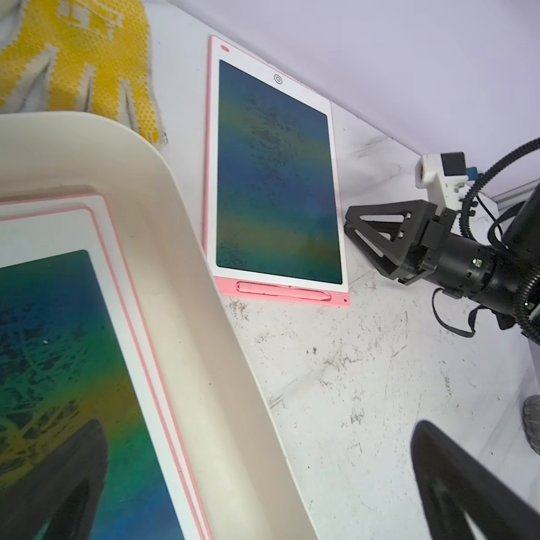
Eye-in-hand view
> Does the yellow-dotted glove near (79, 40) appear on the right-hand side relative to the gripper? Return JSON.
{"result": false}
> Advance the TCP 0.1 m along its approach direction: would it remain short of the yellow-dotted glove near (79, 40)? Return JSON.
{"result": true}
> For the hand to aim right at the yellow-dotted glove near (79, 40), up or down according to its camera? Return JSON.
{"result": "up"}
